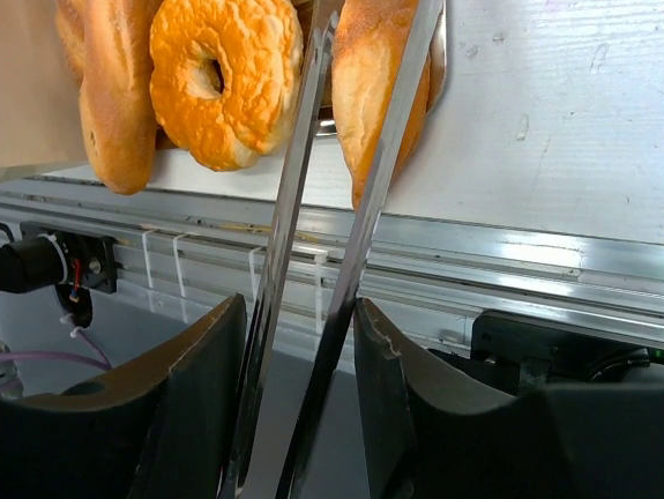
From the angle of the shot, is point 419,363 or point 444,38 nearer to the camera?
point 419,363

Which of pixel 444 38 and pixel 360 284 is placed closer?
pixel 444 38

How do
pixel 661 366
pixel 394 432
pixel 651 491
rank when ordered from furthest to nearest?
pixel 661 366 → pixel 394 432 → pixel 651 491

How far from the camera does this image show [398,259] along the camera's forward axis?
13.09 inches

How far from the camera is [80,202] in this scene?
21.42 inches

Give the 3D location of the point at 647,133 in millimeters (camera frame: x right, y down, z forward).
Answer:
(158, -58, 230)

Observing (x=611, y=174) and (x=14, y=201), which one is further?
(x=14, y=201)

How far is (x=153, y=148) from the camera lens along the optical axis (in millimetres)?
396

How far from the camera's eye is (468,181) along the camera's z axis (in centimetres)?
28.3

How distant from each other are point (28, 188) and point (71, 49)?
292 mm

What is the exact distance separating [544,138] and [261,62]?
180 mm

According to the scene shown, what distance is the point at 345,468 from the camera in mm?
407

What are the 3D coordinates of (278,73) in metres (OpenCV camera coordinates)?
(-0.035, -0.115, 0.294)

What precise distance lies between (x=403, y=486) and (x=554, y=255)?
0.252 metres

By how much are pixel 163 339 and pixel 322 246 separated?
25.4 centimetres

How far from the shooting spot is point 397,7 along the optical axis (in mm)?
236

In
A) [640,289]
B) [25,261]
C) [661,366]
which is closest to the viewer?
[661,366]

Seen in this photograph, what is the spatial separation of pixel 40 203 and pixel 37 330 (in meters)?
0.223

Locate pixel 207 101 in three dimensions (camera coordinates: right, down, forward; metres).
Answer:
(-0.089, -0.106, 0.320)

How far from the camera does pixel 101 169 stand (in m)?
0.389

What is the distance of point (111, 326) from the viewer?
0.557 m

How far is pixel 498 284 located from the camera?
30.5cm

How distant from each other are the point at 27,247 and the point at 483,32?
52.1 cm
